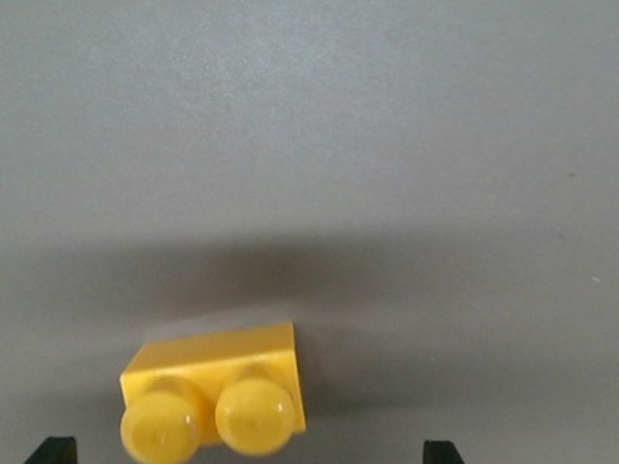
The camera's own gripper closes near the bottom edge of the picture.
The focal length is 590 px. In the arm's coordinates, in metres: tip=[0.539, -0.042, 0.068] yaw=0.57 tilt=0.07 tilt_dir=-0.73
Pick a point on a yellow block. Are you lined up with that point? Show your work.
Yellow block: at (213, 398)
Where the gripper would land: (256, 405)
Gap right in the picture ≈ -0.017 m
Gap up in the picture ≈ -0.004 m
Picture right, in the arm's axes = (cos(yaw), sin(yaw)) = (cos(0.57), sin(0.57)) = (0.842, 0.540)
Picture up, in the arm's axes = (-sin(yaw), cos(yaw)) = (-0.540, 0.842)
Move = gap right × picture right + gap up × picture up = -0.017 × (0.842, 0.540) + (-0.004) × (-0.540, 0.842) = (-0.012, -0.013) m
New position = tip + move = (0.539, -0.042) + (-0.012, -0.013) = (0.527, -0.055) m
Length of the move = √((-0.012)² + (-0.013)²) = 0.018 m
Lined up (within 0.02 m)? 0.018 < 0.02, so yes
